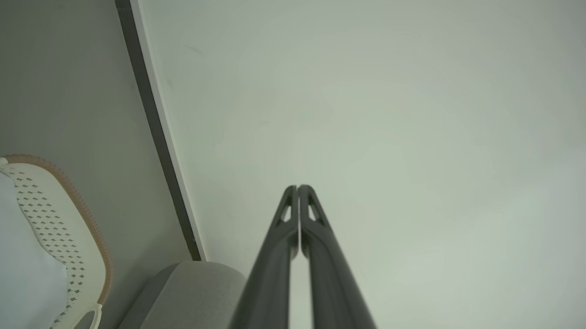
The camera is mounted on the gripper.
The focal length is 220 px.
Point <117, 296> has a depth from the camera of 23 in.
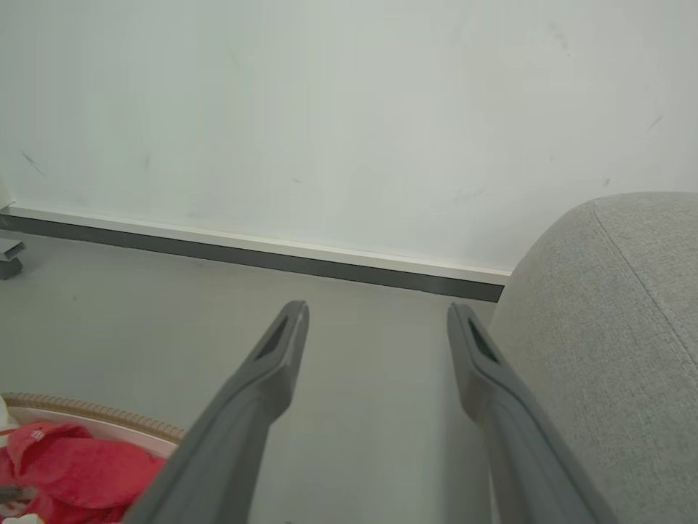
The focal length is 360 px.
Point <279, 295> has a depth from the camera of 27 in.
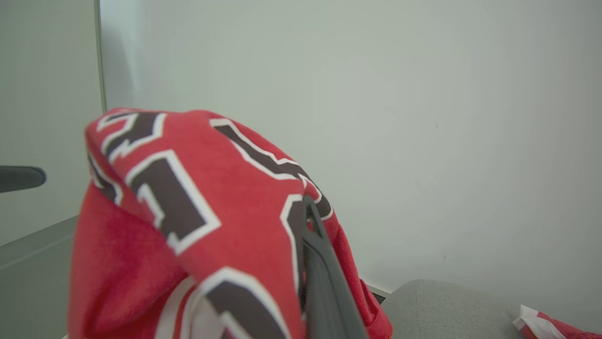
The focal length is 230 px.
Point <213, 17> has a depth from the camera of 27 in.
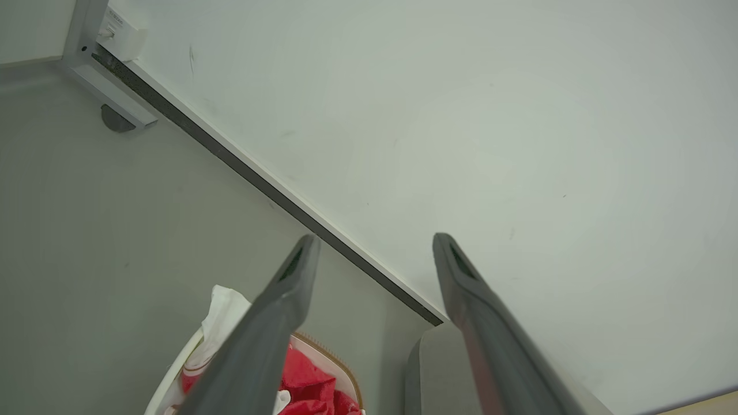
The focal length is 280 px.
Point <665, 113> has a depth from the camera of 23 in.
